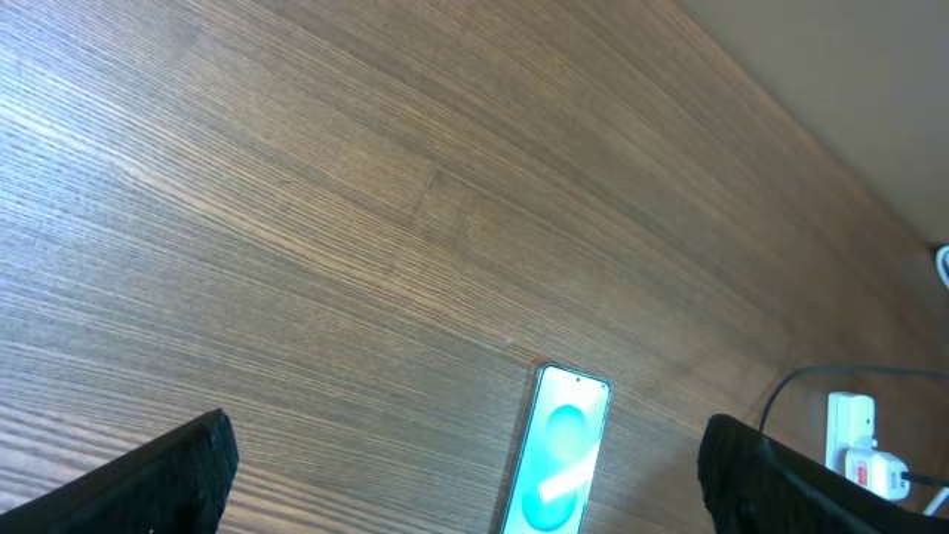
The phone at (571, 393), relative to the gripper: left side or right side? Pretty sure it's right.
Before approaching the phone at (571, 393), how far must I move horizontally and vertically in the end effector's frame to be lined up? It's 7.5 cm right and 18.0 cm down in the gripper's frame.
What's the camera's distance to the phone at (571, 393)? It's 37.3 cm away.
